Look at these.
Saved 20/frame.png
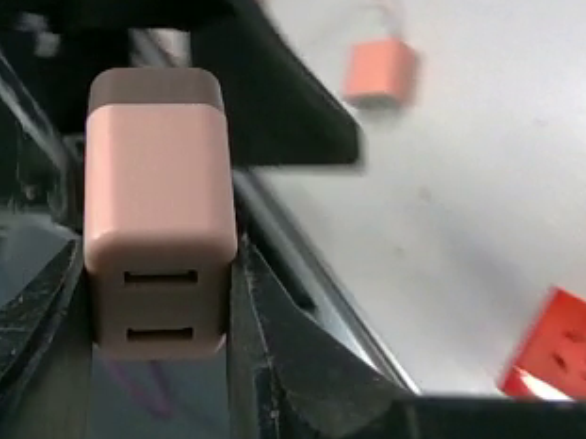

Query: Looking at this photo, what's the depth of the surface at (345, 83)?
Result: roughly 549 mm
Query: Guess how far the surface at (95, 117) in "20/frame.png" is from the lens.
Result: roughly 134 mm
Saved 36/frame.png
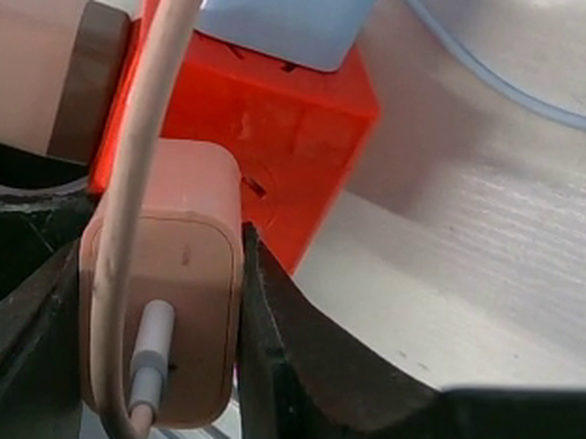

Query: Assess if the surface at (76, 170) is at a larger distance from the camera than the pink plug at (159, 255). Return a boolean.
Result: true
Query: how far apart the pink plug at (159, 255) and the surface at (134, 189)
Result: roughly 17 mm
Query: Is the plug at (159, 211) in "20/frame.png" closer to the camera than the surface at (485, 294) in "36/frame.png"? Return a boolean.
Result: true
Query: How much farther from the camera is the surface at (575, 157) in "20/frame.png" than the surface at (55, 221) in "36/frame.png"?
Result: 277 mm
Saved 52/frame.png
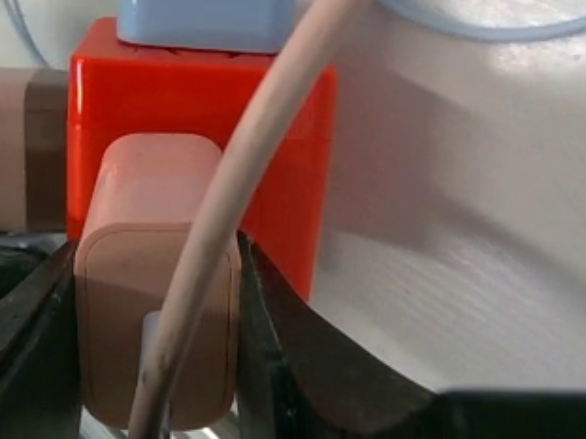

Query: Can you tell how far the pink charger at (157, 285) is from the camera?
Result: roughly 125 mm
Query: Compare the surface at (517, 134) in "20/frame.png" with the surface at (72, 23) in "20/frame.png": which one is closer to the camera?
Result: the surface at (72, 23) in "20/frame.png"
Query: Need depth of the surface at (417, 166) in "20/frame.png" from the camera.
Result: roughly 518 mm
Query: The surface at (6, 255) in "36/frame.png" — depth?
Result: roughly 182 mm
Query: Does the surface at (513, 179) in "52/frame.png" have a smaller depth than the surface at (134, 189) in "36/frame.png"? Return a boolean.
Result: false
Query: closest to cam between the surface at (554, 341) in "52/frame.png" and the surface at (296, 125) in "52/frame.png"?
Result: the surface at (296, 125) in "52/frame.png"
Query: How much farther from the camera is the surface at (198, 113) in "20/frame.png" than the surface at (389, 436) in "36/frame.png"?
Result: 93 mm
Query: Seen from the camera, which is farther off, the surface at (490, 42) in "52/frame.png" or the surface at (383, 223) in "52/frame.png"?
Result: the surface at (383, 223) in "52/frame.png"
